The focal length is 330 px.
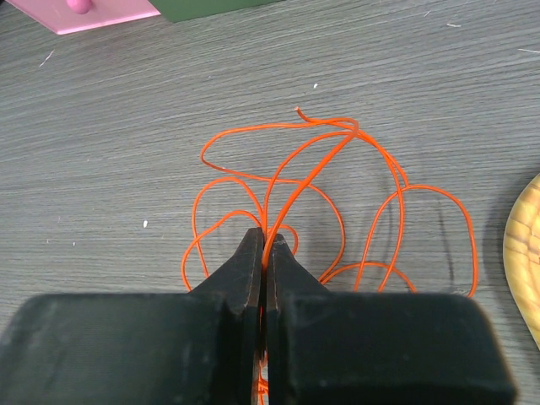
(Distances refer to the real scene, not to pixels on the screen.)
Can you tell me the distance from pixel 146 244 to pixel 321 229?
144 millimetres

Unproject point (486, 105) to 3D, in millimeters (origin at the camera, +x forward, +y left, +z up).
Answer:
(198, -130, 59)

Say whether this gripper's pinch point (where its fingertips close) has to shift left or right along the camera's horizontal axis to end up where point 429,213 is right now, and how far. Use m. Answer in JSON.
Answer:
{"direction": "right", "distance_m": 0.098}

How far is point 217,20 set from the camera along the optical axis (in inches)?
11.12

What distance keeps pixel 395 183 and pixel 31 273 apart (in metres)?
0.329

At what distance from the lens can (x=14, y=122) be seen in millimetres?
357

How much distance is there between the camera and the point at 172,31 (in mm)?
298

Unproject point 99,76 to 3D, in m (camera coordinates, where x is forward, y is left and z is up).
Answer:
(0.322, 0.170, 0.124)

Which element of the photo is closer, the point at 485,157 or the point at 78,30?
the point at 485,157

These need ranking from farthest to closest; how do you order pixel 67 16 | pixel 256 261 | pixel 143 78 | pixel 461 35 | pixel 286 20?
pixel 67 16 → pixel 143 78 → pixel 286 20 → pixel 461 35 → pixel 256 261

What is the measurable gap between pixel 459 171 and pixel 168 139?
219 millimetres

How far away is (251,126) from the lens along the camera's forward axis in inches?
9.91

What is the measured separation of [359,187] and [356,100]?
61mm

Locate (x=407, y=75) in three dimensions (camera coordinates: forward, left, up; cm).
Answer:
(21.8, -9.1, 8.4)

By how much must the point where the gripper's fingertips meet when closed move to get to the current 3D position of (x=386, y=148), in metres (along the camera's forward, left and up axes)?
(0.065, -0.077, 0.053)

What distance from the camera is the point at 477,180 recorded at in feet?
0.632

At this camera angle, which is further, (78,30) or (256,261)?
(78,30)

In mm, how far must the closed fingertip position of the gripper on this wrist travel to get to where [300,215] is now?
81

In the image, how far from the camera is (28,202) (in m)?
0.327

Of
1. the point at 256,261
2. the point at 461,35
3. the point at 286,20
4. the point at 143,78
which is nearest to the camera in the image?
the point at 256,261

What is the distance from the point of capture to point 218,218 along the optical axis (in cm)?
24.8

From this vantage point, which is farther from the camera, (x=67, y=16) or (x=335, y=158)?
(x=67, y=16)

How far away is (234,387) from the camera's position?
0.210ft

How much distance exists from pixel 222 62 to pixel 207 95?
30mm

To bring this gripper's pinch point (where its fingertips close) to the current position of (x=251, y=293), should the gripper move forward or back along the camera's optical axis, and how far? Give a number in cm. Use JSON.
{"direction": "back", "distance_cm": 7.0}

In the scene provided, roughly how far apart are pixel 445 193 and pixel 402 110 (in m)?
0.060

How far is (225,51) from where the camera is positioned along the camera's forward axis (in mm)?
273
